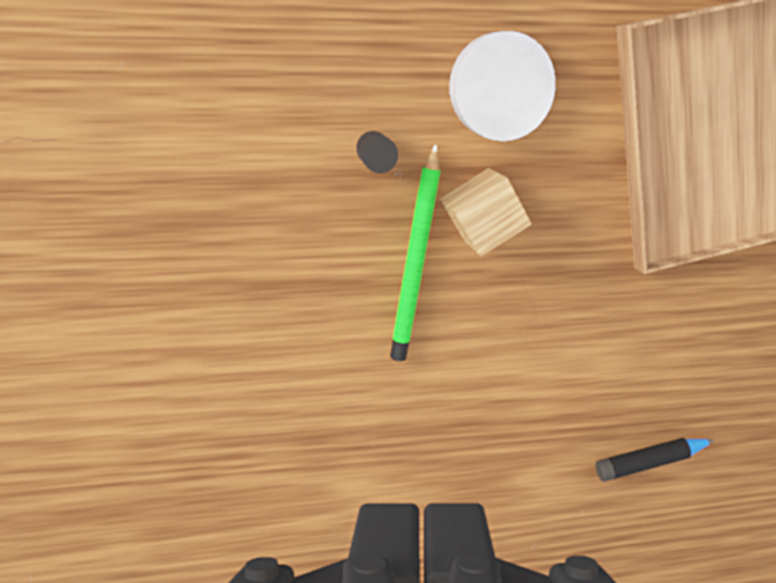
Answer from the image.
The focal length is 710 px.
lateral correction for the tray at pixel (722, 127) (inches; use signs: + is right) ... 8
depth at the cap at pixel (377, 151) (inches) ... 15
the cap at pixel (502, 85) distance (gripper tips) (inches) ... 13
the pen at pixel (416, 256) depth along approach from fingertips (inches) ... 12
